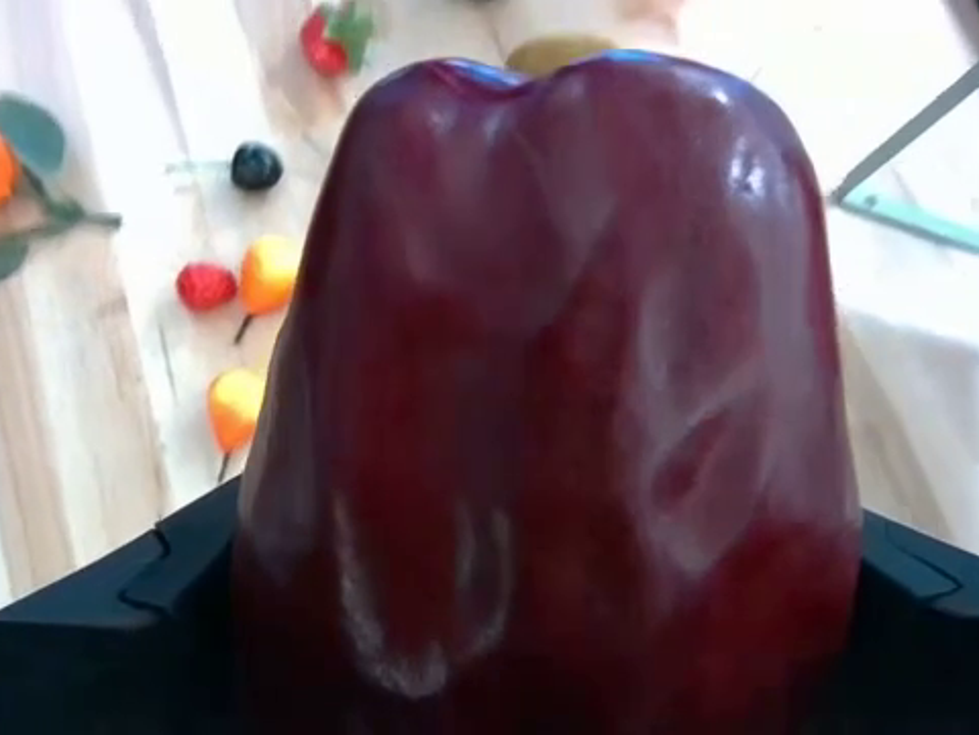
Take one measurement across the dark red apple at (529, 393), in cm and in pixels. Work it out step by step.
True size ~ 5.7 cm
Edges: (270, 393), (841, 393)
Apparent size = 841 - 270 = 571 px
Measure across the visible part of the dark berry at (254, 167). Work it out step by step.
True size ~ 2.5 cm
Edges: (231, 167), (282, 167)
Apparent size = 282 - 231 = 51 px
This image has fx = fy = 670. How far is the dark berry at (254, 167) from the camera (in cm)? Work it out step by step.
Depth = focal length * true size / apparent size = 670 * 2.5 / 51 = 32.8 cm
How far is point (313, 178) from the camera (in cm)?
35.1
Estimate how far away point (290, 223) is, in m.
0.342
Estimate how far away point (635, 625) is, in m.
0.057
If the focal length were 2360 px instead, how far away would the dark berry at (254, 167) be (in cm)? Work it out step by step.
Depth = focal length * true size / apparent size = 2360 * 2.5 / 51 = 115.7 cm
